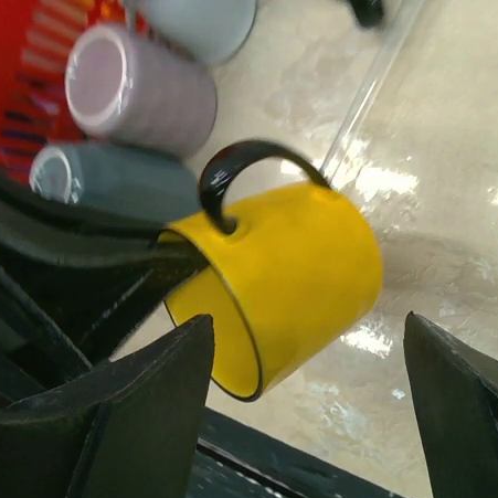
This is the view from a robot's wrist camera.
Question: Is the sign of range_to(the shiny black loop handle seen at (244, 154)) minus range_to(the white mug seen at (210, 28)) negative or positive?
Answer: Negative.

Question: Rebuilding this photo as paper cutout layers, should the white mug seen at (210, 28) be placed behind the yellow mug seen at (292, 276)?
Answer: Yes.

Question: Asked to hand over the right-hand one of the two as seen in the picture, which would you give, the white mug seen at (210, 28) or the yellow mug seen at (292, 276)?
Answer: The yellow mug.

